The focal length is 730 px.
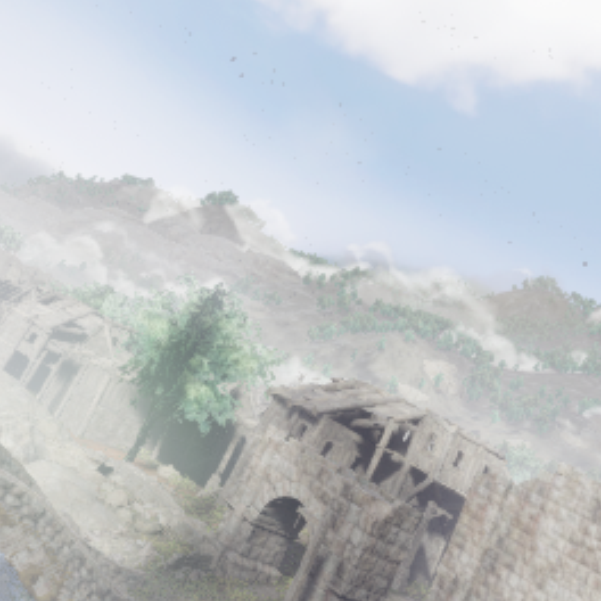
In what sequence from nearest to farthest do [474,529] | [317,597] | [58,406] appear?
[474,529], [317,597], [58,406]

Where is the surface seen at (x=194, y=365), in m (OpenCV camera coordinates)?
(-7.35, 4.20, 50.54)

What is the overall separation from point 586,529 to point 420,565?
22354 mm

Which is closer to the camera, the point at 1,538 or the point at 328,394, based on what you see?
the point at 1,538

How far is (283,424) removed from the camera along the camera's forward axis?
4498 cm

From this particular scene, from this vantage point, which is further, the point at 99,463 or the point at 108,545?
the point at 99,463

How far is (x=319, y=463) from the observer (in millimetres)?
31835

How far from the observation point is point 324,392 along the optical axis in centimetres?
4678

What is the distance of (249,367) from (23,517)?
92.3ft

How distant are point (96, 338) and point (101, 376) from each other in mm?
5278

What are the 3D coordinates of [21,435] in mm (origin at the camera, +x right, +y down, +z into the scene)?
(-15276, 7177, 40455)

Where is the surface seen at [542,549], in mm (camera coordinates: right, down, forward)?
(7500, 7604, 24479)

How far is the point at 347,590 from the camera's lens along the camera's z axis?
2882cm

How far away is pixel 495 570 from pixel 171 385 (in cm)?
2920

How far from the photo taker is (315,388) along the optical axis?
47064 millimetres

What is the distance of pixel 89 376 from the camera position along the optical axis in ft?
188

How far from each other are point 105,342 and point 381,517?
34420 millimetres

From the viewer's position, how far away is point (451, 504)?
43.5 meters

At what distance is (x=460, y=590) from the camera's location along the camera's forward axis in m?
25.6

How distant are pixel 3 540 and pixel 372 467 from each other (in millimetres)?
23828

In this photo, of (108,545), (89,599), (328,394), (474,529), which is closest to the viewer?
(89,599)

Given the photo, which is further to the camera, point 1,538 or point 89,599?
point 89,599

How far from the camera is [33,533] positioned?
2215cm
